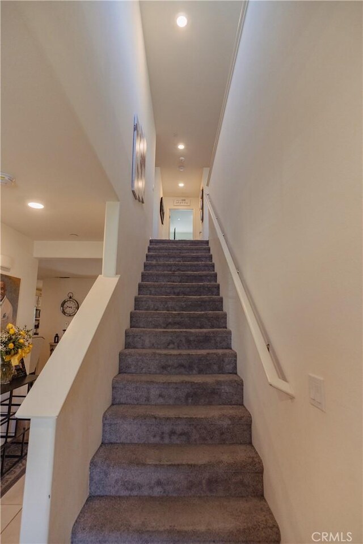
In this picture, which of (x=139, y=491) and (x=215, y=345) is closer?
(x=139, y=491)

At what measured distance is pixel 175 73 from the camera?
13.6 ft

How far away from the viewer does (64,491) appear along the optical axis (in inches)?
46.8

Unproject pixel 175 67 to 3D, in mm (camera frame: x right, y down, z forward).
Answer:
(-95, -3285, 4031)

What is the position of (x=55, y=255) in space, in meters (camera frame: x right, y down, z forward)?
(-1.72, -0.22, 3.45)

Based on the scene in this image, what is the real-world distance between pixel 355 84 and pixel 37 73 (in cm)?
116

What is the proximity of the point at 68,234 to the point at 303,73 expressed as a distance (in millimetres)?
2882

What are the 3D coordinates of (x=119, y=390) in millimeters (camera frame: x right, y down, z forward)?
(-490, 937, 1984)

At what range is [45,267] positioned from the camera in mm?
5023

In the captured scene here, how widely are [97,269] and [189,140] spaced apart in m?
3.66

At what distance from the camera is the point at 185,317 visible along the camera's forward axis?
107 inches

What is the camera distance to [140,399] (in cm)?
197

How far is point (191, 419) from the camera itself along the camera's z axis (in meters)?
1.73

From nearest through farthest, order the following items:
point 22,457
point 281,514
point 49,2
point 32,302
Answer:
point 49,2 < point 281,514 < point 22,457 < point 32,302

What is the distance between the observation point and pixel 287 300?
125 cm

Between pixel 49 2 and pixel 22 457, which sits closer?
pixel 49 2

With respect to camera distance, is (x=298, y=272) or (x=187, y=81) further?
(x=187, y=81)

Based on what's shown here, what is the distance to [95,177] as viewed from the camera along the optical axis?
1.77m

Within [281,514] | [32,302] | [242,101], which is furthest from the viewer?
[32,302]

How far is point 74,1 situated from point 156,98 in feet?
12.9

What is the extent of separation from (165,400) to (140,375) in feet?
1.04

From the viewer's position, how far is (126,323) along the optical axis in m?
2.55

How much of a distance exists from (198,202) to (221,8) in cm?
572
